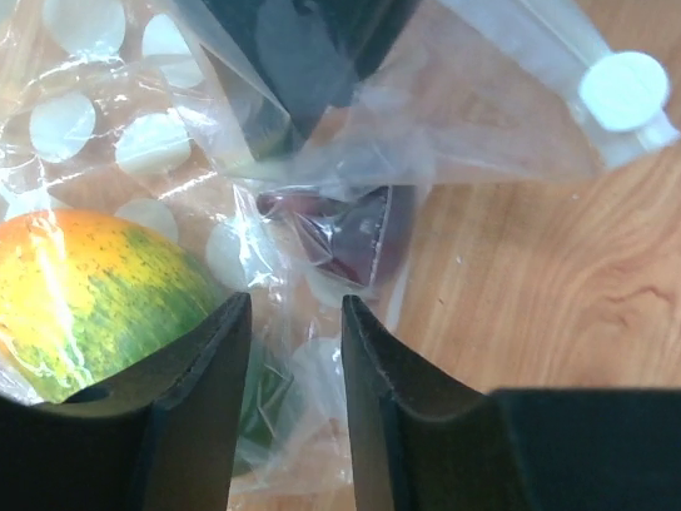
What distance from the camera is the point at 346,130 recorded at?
7.20 inches

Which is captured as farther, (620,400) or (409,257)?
(409,257)

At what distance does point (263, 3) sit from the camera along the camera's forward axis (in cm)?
9.9

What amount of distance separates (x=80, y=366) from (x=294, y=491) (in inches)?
4.22

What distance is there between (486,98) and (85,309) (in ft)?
0.517

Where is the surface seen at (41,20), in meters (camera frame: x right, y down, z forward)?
(-0.123, -0.097, 0.190)

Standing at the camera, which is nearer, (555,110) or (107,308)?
(107,308)

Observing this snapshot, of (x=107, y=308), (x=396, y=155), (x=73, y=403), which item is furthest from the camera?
(x=396, y=155)

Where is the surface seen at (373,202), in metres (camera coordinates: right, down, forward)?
(0.011, -0.018, 0.168)

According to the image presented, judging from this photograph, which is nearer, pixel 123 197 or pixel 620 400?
pixel 620 400

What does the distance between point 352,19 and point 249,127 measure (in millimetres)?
41

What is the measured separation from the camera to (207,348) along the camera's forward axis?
0.099 meters

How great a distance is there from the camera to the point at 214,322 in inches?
4.60

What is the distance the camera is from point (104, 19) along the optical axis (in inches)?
7.44

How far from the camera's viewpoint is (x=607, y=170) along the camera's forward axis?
0.608 feet

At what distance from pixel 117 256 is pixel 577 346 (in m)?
0.171

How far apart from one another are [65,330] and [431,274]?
0.129 meters

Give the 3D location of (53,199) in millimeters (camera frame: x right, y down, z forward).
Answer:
(-120, -23, 195)

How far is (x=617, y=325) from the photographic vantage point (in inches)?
7.56

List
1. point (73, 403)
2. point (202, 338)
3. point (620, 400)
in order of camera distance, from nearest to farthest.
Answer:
point (620, 400) → point (73, 403) → point (202, 338)

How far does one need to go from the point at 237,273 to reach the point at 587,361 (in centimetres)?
14.1

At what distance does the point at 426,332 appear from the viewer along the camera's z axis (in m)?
0.195

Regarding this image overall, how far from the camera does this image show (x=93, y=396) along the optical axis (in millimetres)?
73
